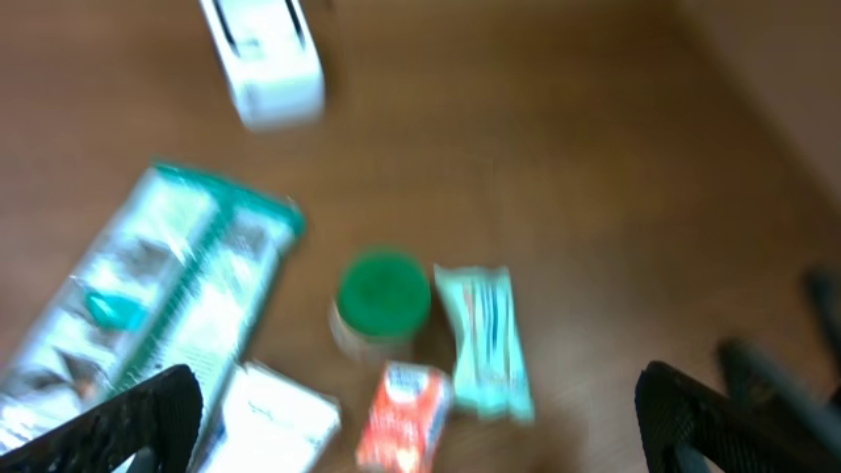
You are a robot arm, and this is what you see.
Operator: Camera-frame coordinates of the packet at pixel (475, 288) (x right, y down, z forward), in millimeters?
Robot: (47, 44, 371)
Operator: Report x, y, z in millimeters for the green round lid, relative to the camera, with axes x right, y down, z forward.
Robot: (-26, 44, 299)
